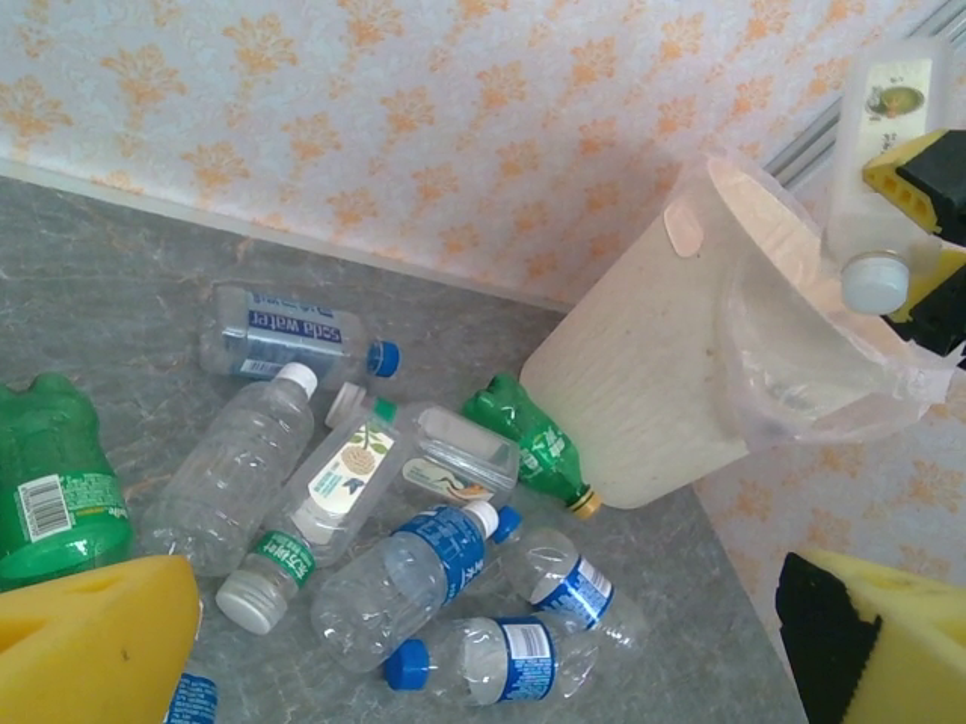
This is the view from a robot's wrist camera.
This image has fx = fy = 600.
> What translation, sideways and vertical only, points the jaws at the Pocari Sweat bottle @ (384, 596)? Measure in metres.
left: 0.061m, then down: 0.220m
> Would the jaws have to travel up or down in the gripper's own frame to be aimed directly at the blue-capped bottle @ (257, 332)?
down
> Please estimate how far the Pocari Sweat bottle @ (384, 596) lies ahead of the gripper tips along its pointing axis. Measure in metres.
about 0.199m
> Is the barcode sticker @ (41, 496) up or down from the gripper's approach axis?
down
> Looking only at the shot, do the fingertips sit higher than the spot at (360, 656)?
yes
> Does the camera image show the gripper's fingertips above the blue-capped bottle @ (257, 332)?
no
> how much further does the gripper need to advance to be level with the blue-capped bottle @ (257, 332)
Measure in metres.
about 0.336m
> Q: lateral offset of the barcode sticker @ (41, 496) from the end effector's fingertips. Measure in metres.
left: 0.221m
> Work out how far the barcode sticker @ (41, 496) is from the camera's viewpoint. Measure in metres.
about 0.294m
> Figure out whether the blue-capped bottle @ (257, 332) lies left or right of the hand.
left
